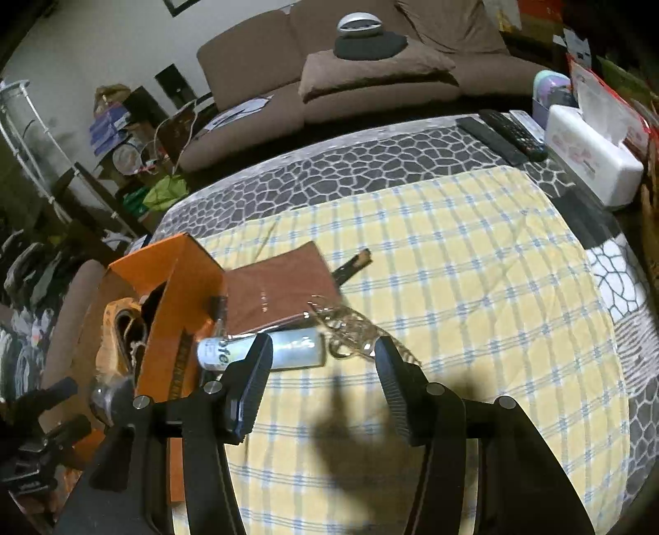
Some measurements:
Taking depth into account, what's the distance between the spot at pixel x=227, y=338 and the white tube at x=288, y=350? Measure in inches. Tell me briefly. Straight line: 2.4 inches.
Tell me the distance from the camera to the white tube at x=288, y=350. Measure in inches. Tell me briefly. Maybe 8.2 inches.
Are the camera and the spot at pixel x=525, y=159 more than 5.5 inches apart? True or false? True
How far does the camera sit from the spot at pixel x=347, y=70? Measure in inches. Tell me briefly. Estimated at 25.8 inches.
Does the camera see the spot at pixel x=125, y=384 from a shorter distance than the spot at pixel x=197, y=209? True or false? True
